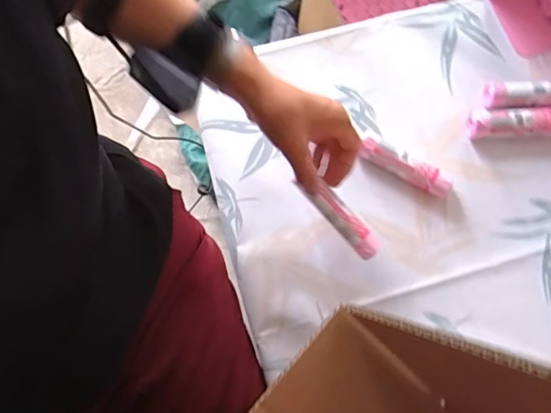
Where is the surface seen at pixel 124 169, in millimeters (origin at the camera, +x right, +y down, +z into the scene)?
(-145, -35, 436)

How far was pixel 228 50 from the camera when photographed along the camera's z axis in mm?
407

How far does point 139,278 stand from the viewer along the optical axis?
41.6 centimetres

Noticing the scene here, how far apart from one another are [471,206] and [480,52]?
0.697 feet

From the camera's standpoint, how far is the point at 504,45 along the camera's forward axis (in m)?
0.627

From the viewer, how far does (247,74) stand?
0.412 m

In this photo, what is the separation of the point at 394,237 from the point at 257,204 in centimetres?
16.7

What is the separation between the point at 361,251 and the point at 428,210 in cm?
12.6

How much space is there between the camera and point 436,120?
60.6cm

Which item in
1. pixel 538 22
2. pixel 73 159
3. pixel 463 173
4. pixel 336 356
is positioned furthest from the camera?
pixel 538 22

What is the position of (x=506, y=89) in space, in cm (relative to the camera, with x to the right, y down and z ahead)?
(28.7, -14.6, 59.4)

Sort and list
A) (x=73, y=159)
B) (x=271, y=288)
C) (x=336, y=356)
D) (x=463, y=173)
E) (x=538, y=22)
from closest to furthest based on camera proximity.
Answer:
1. (x=73, y=159)
2. (x=336, y=356)
3. (x=271, y=288)
4. (x=463, y=173)
5. (x=538, y=22)

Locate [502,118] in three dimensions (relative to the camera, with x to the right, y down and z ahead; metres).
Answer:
(0.276, -0.107, 0.583)

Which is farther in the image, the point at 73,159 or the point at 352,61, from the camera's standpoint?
the point at 352,61

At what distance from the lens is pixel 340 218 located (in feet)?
1.586

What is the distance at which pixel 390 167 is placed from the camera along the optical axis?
0.566 metres

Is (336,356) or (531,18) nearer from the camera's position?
(336,356)

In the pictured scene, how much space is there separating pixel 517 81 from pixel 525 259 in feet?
0.731

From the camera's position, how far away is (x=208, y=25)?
40.3cm

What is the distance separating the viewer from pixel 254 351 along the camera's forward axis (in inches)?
20.30

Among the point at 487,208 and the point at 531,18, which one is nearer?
the point at 487,208

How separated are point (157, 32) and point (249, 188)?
212 mm

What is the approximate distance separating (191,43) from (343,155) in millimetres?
186
